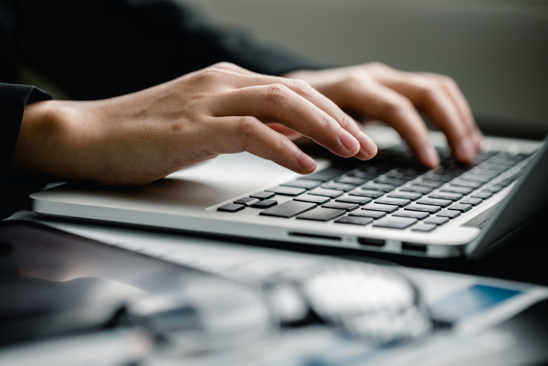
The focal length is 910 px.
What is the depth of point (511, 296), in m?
0.384
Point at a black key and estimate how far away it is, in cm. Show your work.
Location: (288, 209)
Endpoints: (259, 213), (316, 204)
Size in pixels = √((316 - 259)² + (213 - 204)²) = 58 px
Physical size ≈ 2.9 cm
Distance from the camera = focal length × physical size / size in pixels = 910 × 2.9 / 58 = 45.5 cm
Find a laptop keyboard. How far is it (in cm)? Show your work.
Location: (388, 191)
Endpoints: (217, 209), (519, 174)
Size in pixels = √((519 - 217)² + (209 - 174)²) = 304 px
Physical size ≈ 16.7 cm
Distance from the camera = focal length × physical size / size in pixels = 910 × 16.7 / 304 = 50.0 cm
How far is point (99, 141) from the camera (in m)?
0.504
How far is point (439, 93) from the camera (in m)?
0.665
